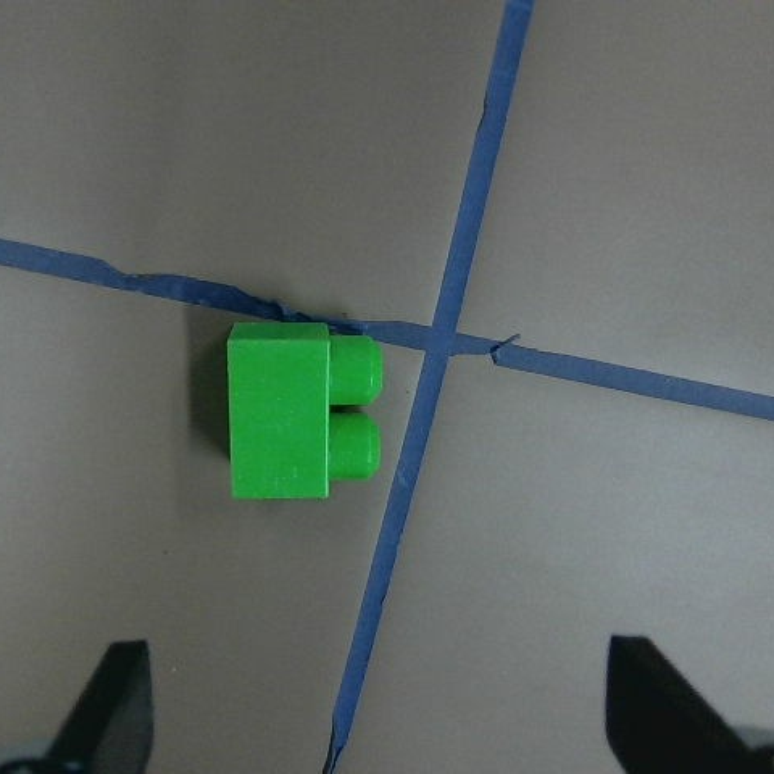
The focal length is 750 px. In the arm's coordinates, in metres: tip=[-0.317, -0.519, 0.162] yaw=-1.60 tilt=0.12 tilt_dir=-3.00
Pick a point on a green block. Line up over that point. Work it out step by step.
Green block: at (295, 371)
Where the gripper would land: (345, 470)
Error right in the image ≈ -0.018 m
Error up in the image ≈ 0.040 m
Image right, in the arm's axes = (cos(yaw), sin(yaw)) = (cos(-1.60), sin(-1.60)) = (-0.029, -1.000)
Image up, in the arm's axes = (-sin(yaw), cos(yaw)) = (1.000, -0.029)
Move = error right × image right + error up × image up = -0.018 × (-0.029, -1.000) + 0.040 × (1.000, -0.029) = (0.041, 0.017) m
Target = tip + move = (-0.317, -0.519) + (0.041, 0.017) = (-0.276, -0.502) m
Length of the move = √(0.041² + 0.017²) = 0.044 m
Lined up before moving (within 0.02 m)? 0.044 ≥ 0.02, so no
